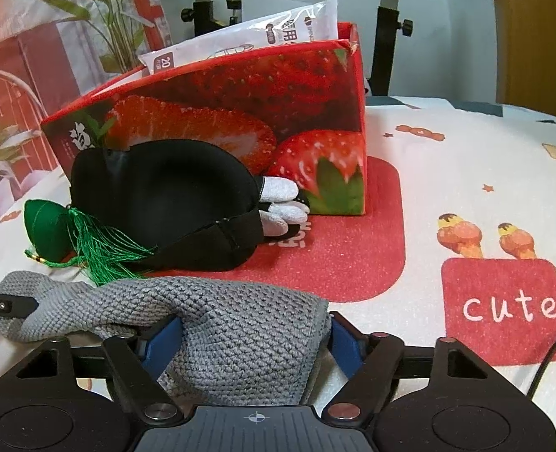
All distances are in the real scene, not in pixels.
the spot at 163,300 → the spot at 176,189 length - 9.0 centimeters.
the spot at 417,16 → the spot at 299,211 length - 110.1 centimeters.
the spot at 355,387 → the spot at 430,265 length - 13.6 centimeters.
depth at the spot at 176,189 - 19.9 centimeters.
range to the spot at 355,387 - 6.9 centimeters.
distance camera to the spot at 299,211 - 20.5 centimeters.
